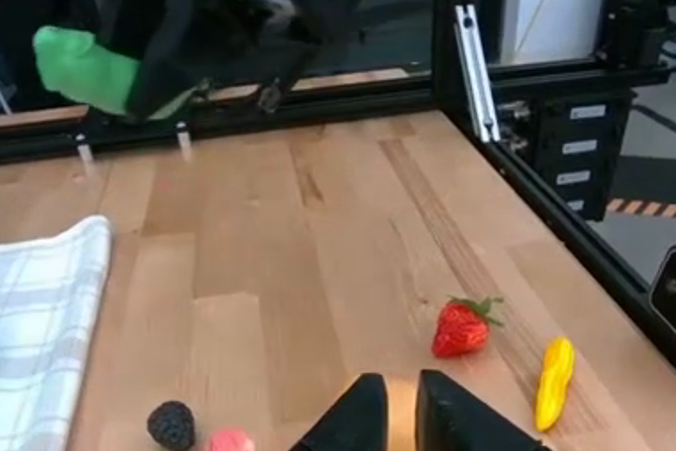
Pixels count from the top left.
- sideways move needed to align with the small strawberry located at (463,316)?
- 5.6 centimeters to the right.
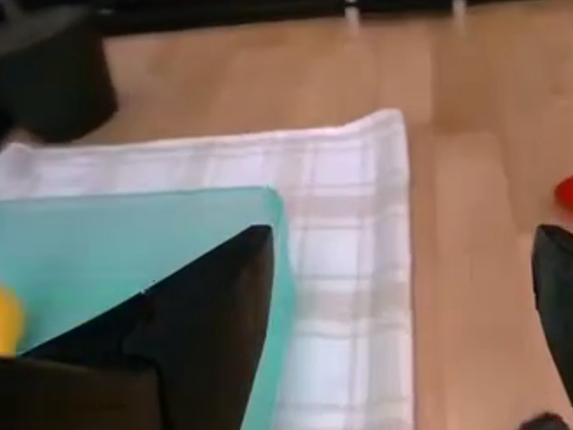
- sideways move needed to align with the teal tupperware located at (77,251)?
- 18.0 centimeters to the left.
